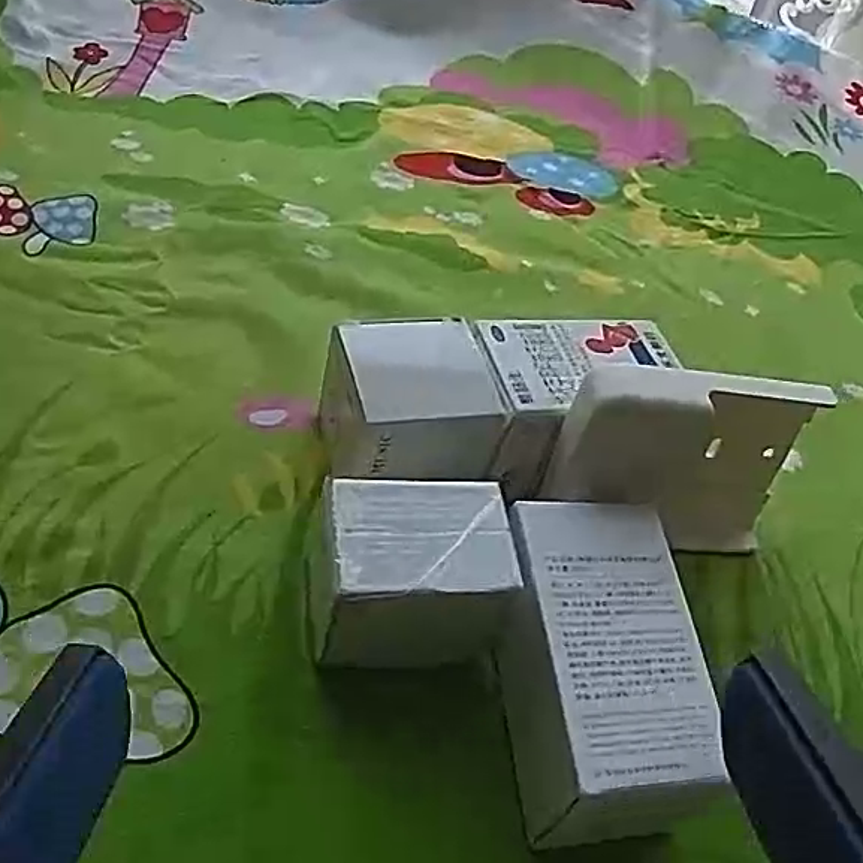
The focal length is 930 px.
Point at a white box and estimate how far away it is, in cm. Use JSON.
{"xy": [600, 658], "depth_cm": 20.9}
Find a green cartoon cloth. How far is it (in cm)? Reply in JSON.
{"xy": [44, 172], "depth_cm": 35.3}
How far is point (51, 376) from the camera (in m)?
0.280
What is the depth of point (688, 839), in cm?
21.5
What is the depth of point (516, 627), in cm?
22.7
